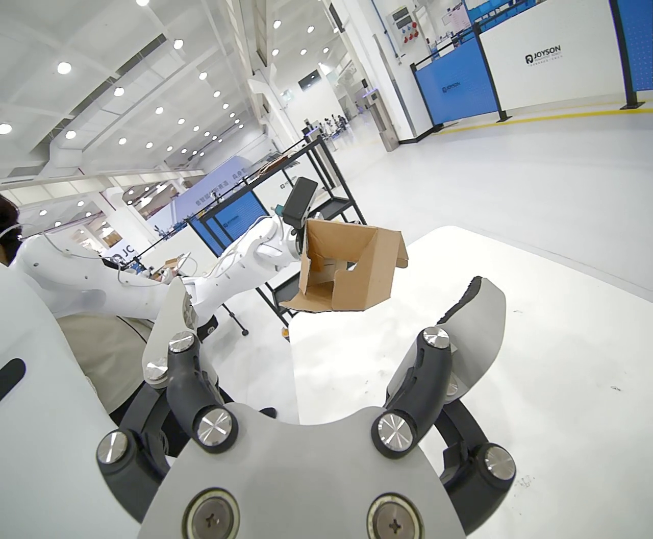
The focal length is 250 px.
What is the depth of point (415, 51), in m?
3.527
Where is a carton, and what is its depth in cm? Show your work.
Pixel: (353, 276)
Opposite edges: (340, 311), (351, 223)
Size in pixels = √((351 − 340)² + (311 − 223)²) = 89 px
True size ≈ 8.7 cm
Distance from the camera = focal length × true size / size in pixels = 250 × 8.7 / 89 = 24.4 cm
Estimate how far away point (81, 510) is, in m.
0.244
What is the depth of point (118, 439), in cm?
6.9
